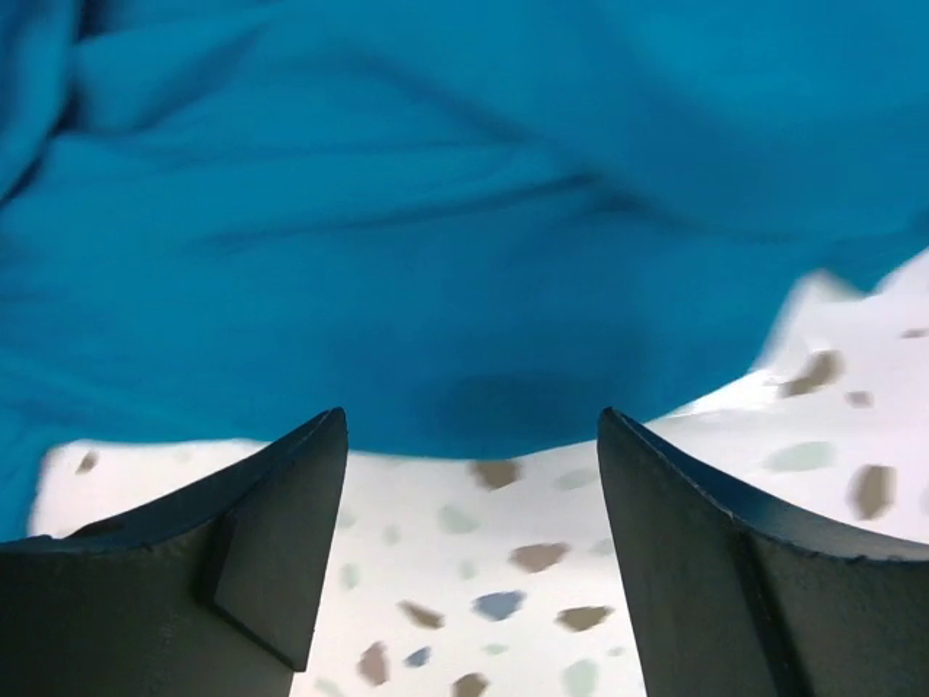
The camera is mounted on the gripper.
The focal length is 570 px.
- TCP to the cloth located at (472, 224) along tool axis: 2.6 inches.
